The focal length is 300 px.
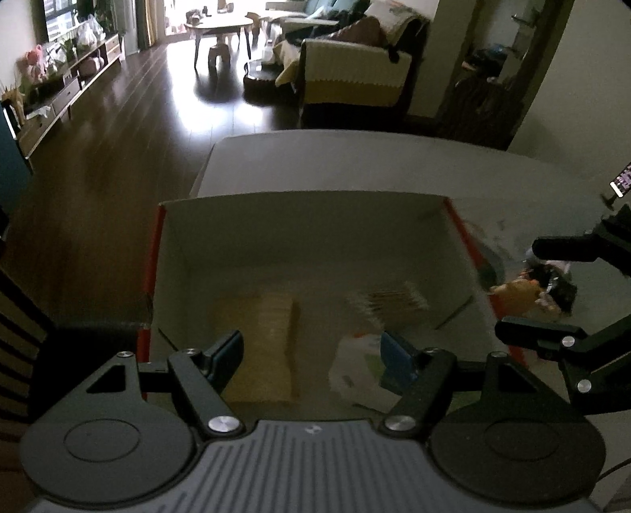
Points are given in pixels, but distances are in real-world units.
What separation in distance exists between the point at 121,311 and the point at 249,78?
195.5 cm

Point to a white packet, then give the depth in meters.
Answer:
[356,369], 0.245 meters

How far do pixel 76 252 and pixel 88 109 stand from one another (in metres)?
1.786

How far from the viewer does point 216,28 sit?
7.025 ft

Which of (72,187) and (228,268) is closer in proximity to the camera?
(228,268)

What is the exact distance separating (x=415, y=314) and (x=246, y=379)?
18.5 centimetres

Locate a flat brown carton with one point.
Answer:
[268, 341]

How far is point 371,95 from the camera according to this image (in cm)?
173.8

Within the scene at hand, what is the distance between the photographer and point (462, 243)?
26.1cm

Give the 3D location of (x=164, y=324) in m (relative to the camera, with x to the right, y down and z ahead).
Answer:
(-0.113, 0.050, 0.201)

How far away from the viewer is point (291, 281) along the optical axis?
32.2 cm

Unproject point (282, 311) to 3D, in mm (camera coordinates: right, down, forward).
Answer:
(-28, 47, 254)

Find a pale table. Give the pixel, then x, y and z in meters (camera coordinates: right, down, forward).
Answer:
(356, 160), at (0.067, -0.158, 0.475)

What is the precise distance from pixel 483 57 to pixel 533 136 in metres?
2.516

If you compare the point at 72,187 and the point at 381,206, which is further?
the point at 72,187

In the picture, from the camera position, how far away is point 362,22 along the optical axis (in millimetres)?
1449

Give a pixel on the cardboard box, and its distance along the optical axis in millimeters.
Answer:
[300,245], 309 millimeters

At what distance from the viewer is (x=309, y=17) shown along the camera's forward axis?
2.391 m

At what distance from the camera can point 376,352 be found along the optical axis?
0.236 meters

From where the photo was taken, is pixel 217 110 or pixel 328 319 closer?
pixel 328 319

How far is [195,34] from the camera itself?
85.49 inches
